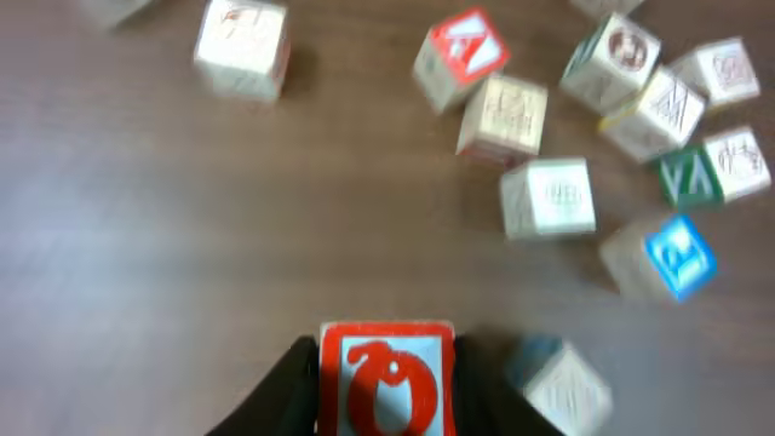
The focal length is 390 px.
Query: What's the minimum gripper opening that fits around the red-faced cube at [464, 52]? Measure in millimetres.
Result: Roughly 45 millimetres.
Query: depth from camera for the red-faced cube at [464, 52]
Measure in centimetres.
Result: Roughly 18.0 centimetres.
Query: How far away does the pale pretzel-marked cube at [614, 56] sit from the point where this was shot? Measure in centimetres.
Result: Roughly 19.1 centimetres.
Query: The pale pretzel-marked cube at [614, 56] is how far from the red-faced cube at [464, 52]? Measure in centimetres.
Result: Roughly 7.7 centimetres.
